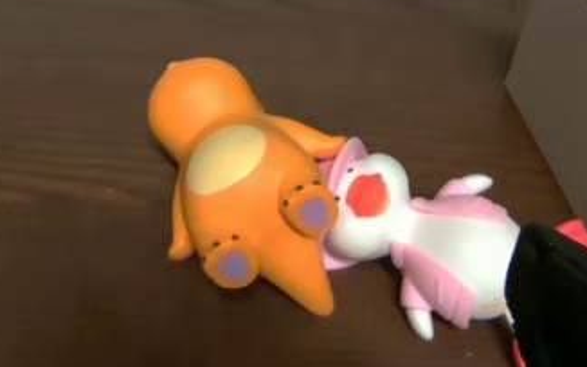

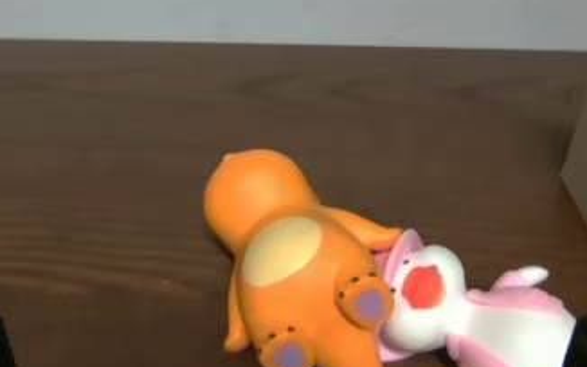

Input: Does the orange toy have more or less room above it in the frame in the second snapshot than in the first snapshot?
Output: More.
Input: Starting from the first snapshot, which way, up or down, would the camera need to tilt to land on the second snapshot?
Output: Up.
